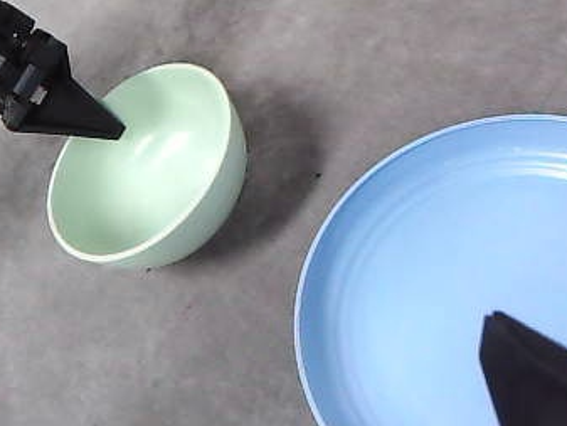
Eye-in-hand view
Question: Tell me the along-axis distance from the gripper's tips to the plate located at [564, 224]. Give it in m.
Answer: That'd be 0.227 meters.

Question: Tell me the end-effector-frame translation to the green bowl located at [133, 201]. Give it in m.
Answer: Go 0.044 meters to the left, 0.133 meters down and 0.343 meters forward.

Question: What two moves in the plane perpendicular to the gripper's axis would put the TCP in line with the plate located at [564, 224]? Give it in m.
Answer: To center the plate located at [564, 224] on the tool axis, the gripper moves 0.175 meters to the right and 0.092 meters down.

